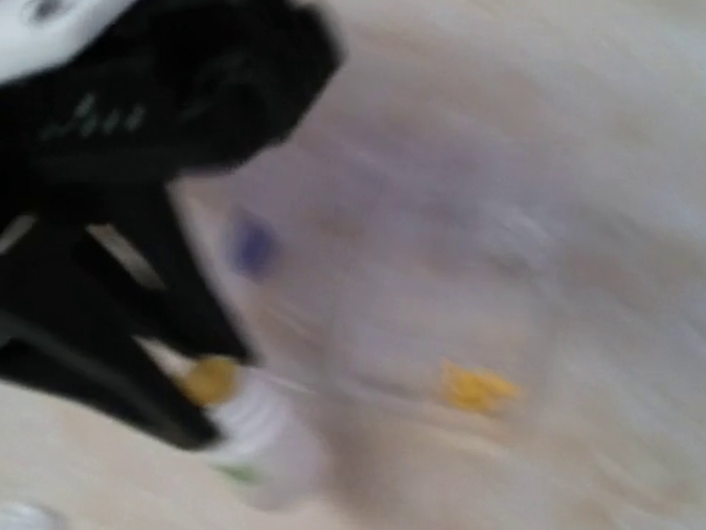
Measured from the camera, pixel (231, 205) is 36 centimetres away.
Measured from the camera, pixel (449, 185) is 33 centimetres away.
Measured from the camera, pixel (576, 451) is 24 centimetres away.
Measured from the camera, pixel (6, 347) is 18 centimetres away.
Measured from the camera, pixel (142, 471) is 28 centimetres away.
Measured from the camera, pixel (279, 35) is 10 centimetres away.
